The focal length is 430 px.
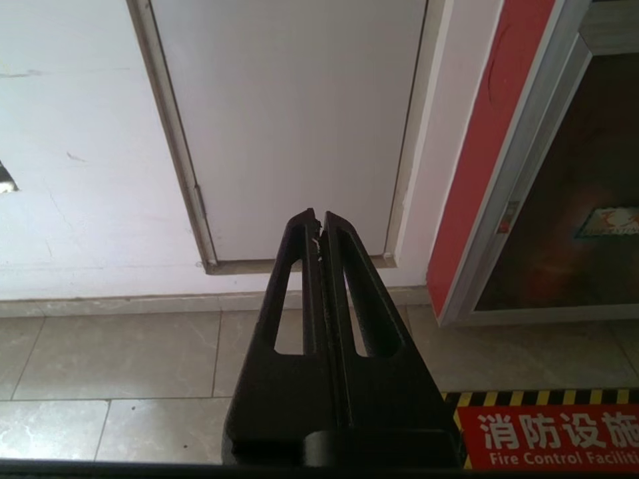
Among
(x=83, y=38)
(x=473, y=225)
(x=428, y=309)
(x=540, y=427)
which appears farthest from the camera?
(x=428, y=309)

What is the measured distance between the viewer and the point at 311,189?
113.0 cm

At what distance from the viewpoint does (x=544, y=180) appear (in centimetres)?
86.5

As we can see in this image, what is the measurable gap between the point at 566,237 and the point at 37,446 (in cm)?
145.1

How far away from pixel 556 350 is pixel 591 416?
0.190m

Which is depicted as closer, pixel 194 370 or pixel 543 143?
pixel 543 143

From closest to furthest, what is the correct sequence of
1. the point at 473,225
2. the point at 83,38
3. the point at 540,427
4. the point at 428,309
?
the point at 83,38 < the point at 473,225 < the point at 540,427 < the point at 428,309

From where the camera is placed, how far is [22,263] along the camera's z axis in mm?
1219

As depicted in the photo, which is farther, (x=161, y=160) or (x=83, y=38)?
(x=161, y=160)

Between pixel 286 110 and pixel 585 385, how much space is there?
1119 millimetres

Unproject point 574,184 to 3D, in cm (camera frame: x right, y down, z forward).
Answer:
(48.9, -10.6, 87.9)

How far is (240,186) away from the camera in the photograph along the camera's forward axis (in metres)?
1.105

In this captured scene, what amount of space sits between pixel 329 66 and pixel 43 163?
697mm

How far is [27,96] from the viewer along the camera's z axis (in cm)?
84.4

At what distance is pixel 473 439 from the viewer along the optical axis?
117.7cm

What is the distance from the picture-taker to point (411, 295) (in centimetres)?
142.9

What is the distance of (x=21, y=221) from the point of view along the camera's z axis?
109.7 centimetres

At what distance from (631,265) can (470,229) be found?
0.420 m

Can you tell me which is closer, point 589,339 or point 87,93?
point 87,93

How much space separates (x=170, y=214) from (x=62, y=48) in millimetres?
455

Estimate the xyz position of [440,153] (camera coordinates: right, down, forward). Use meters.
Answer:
(0.275, -0.200, 1.030)

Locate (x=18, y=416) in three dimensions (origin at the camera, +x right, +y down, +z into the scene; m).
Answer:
(-0.880, 0.520, 1.179)

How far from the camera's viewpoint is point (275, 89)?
3.010ft
